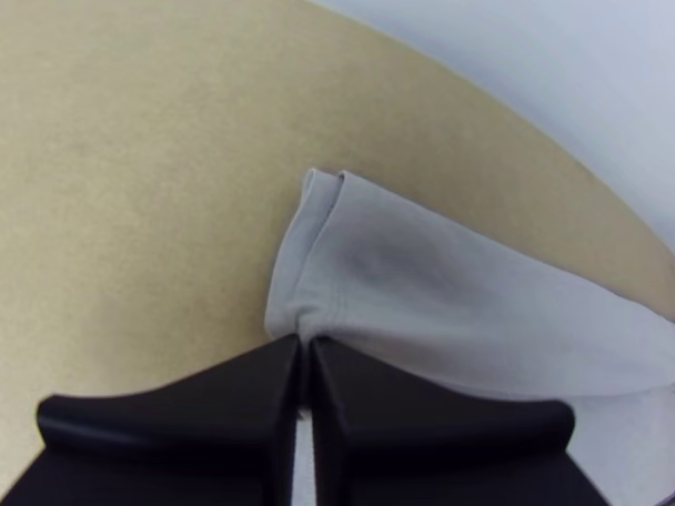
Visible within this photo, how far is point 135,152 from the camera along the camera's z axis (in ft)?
0.49

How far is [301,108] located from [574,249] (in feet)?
0.81

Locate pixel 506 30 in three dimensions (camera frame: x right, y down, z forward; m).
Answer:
(0.148, -0.186, 0.263)

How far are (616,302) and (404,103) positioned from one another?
254mm

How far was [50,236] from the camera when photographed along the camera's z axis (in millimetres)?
122

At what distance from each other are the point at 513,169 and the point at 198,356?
0.852 ft

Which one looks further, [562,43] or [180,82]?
[562,43]

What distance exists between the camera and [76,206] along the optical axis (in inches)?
5.13

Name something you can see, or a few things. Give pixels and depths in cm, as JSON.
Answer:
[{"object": "folded shirt", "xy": [463, 292], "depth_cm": 19.9}]

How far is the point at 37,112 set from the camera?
13.3 centimetres

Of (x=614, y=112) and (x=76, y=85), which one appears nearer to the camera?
(x=76, y=85)

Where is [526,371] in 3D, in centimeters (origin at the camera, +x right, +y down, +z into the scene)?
(11.6, 7.2, 20.6)

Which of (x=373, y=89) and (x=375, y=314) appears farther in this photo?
(x=373, y=89)

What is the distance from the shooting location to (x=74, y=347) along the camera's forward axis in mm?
114

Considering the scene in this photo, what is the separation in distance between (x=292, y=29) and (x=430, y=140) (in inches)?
4.66

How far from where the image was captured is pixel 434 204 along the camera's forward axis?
0.22 metres

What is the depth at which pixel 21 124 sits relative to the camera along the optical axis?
5.00 inches

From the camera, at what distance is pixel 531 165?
293 millimetres
